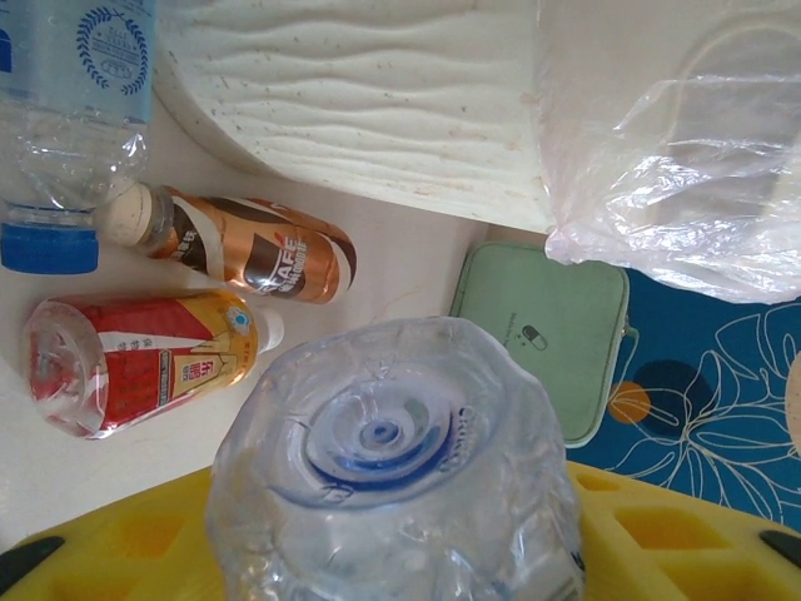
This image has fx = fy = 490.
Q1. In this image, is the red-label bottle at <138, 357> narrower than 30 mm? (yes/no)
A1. no

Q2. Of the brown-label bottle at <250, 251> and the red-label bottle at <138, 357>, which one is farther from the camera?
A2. The brown-label bottle, by depth.

